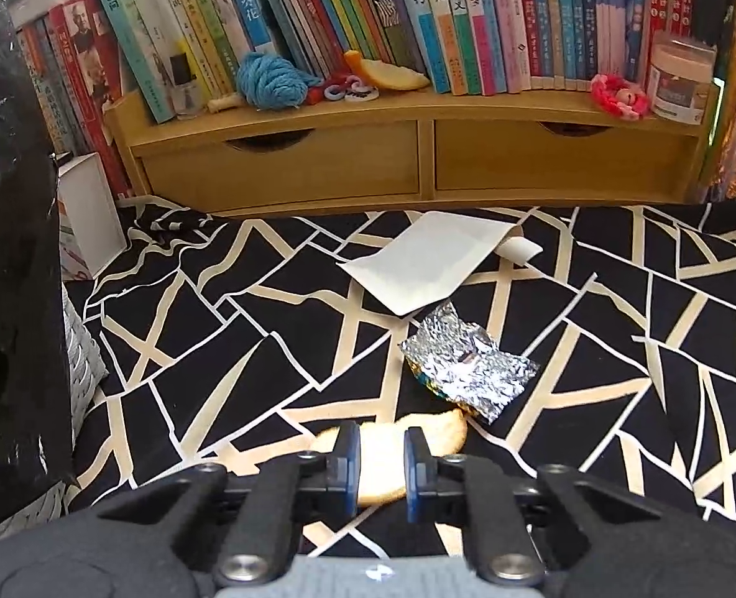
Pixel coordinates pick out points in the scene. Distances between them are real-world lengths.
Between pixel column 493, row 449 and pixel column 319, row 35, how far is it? The actual distance between pixel column 319, row 35 and pixel column 493, row 449 is close to 33.3 centimetres.
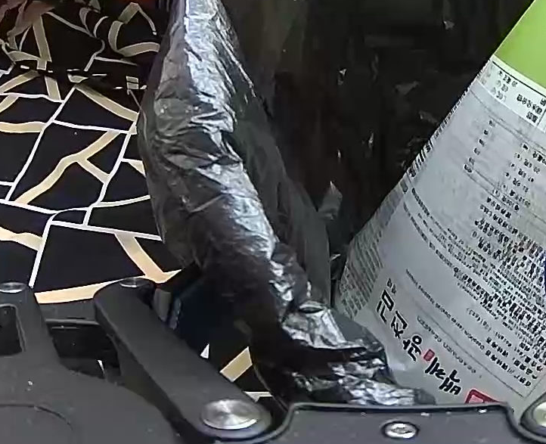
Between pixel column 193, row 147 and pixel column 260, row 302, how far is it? The actual distance between pixel column 260, row 302 and pixel column 193, row 147 is close to 2.8 centimetres.
